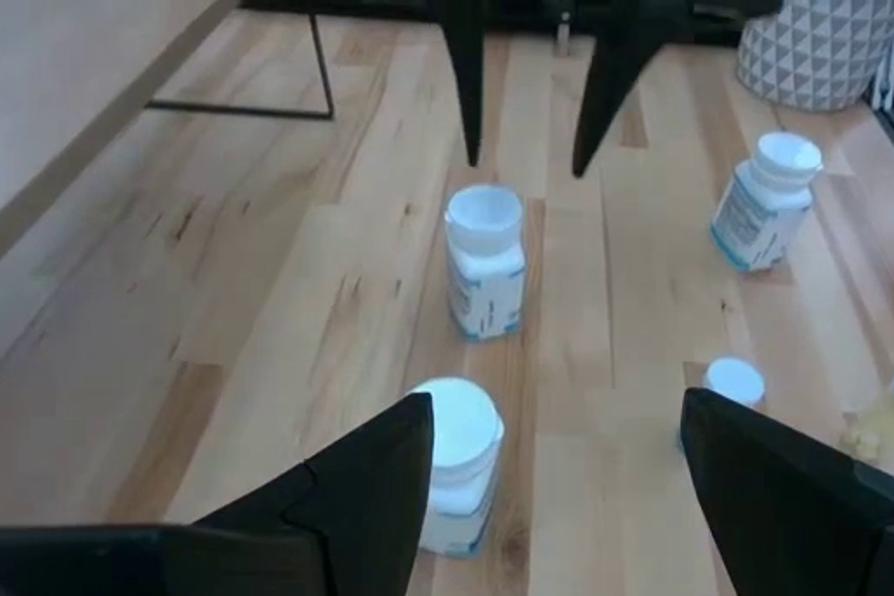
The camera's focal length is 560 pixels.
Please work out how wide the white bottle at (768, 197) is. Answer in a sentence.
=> The white bottle at (768, 197) is roughly 52 mm across.
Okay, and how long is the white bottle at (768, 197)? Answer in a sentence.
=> The span of the white bottle at (768, 197) along its longest direction is 91 mm.
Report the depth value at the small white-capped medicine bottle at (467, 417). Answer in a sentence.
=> The small white-capped medicine bottle at (467, 417) sits 215 mm from the camera.
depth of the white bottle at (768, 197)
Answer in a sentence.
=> Measured from the camera, the white bottle at (768, 197) is 356 mm away.
